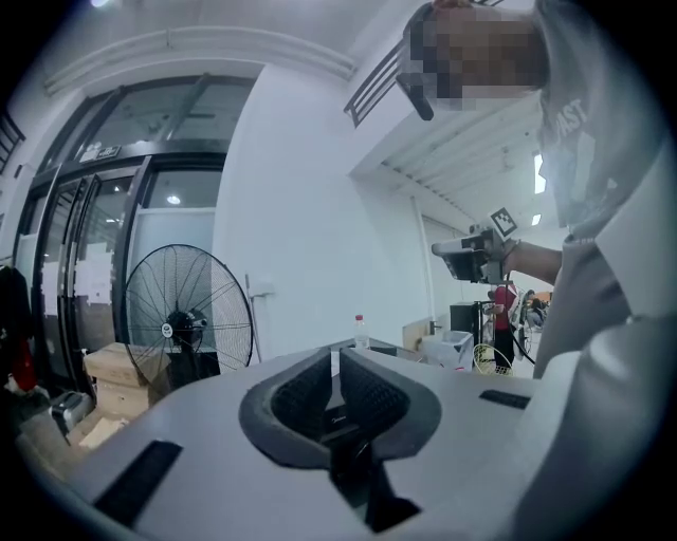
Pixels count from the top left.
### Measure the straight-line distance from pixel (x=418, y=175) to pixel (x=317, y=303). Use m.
2.16 m.

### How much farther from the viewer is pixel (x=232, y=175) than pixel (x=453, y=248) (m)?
0.71 m.

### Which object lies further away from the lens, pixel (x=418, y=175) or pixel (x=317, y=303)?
Pixel (x=418, y=175).

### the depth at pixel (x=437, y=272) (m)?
2.28 m.

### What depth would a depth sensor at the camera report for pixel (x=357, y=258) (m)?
1.43 m.

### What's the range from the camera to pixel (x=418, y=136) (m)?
1.27 m.

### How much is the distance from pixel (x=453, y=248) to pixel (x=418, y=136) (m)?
1.80 m.

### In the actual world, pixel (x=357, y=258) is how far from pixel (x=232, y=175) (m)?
1.24 m.

